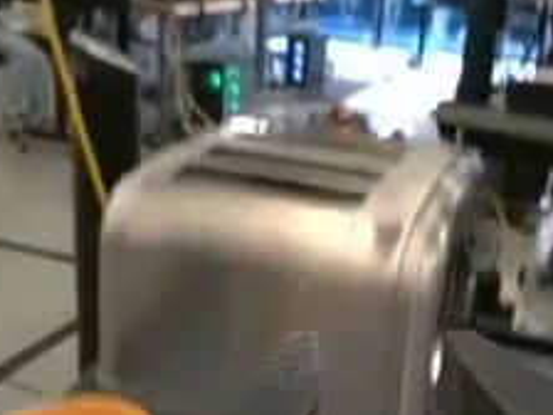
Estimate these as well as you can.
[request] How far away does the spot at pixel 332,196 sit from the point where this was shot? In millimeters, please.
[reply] That's 555 millimeters.
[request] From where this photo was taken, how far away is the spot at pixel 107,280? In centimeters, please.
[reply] The spot at pixel 107,280 sits about 57.4 centimeters away.
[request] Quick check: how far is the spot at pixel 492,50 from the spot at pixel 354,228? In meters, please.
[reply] Somewhere around 0.751 meters.
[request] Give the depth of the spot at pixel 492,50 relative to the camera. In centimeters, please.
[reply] The camera is 117.3 centimeters from the spot at pixel 492,50.
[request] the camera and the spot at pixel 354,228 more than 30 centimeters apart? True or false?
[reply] true
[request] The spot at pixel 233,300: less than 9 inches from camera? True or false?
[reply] false
